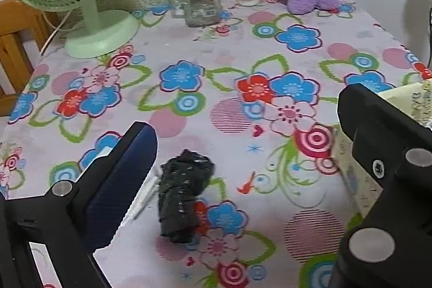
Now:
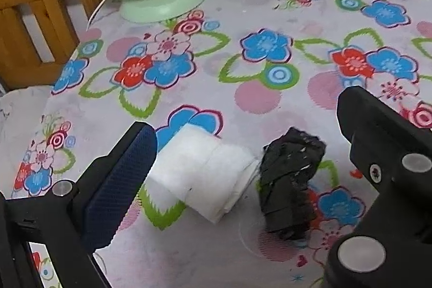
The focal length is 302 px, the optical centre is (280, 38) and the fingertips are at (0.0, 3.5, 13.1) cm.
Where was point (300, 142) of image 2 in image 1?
[190, 161]
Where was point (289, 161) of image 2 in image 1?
[174, 177]
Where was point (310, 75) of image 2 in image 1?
[214, 101]
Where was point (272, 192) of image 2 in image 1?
[163, 203]
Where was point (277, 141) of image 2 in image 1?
[171, 161]
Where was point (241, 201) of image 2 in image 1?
[145, 209]
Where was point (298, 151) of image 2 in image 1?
[185, 169]
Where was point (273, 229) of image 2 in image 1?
[163, 232]
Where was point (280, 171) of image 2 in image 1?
[167, 185]
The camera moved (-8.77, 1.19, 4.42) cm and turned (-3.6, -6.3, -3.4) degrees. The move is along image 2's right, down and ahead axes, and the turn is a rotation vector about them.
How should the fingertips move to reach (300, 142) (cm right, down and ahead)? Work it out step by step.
Same point in image 1: (190, 161)
Lens distortion: too large to triangulate
Depth ≈ 26.3 cm
Right of the camera ≈ 1.9 cm
Down from the camera ≈ 9.4 cm
Offset = (right, down, depth) - fingertips = (1.9, 9.4, 26.3) - (0.0, 3.5, 13.1) = (1.9, 5.9, 13.2) cm
Is that point where the fingertips would close? no
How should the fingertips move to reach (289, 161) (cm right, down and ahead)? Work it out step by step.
Same point in image 1: (174, 177)
Lens distortion: too large to triangulate
Depth ≈ 23.1 cm
Right of the camera ≈ 0.8 cm
Down from the camera ≈ 10.0 cm
Offset = (right, down, depth) - fingertips = (0.8, 10.0, 23.1) - (0.0, 3.5, 13.1) = (0.8, 6.5, 10.0) cm
Is that point where the fingertips would close? no
